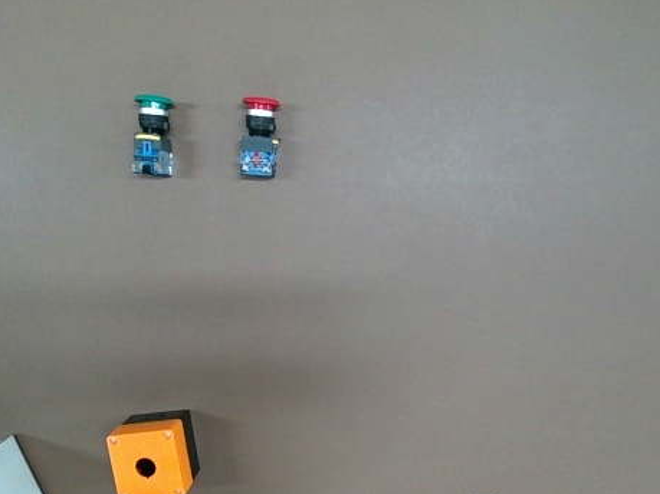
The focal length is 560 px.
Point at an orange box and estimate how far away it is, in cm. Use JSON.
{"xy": [150, 448], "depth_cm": 58.3}
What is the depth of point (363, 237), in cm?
60.4
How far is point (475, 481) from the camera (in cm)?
65.1
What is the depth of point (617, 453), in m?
0.64
